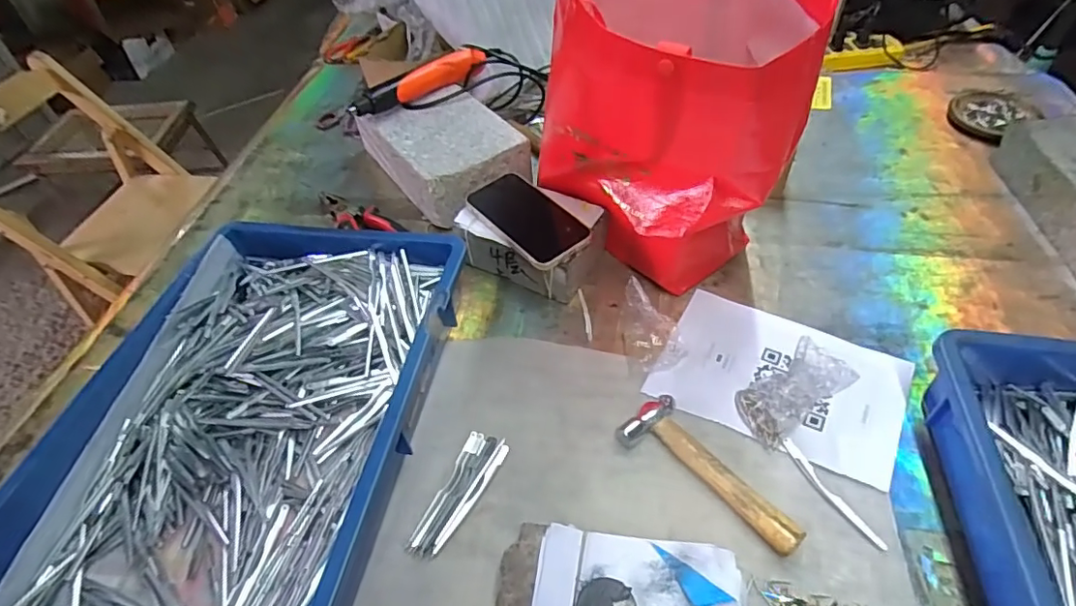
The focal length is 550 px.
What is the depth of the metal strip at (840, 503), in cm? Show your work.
Edge pixels: (782, 440), (882, 551)
Real size across the view ≈ 12.1 cm
Size in the image = √((882 − 782)² + (551 − 440)²) = 149 px
Depth = focal length × real size / size in the image = 550 × 12.1 / 149 = 44.7 cm
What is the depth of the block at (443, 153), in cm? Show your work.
Edge pixels: (395, 185), (505, 120)
Real size across the view ≈ 17.2 cm
Size in the image = √((505 − 395)² + (185 − 120)²) = 128 px
Depth = focal length × real size / size in the image = 550 × 17.2 / 128 = 73.9 cm
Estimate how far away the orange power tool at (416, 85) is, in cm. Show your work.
Edge pixels: (348, 112), (486, 57)
Real size across the view ≈ 20.5 cm
Size in the image = √((486 − 348)² + (112 − 57)²) = 149 px
Depth = focal length × real size / size in the image = 550 × 20.5 / 149 = 75.7 cm
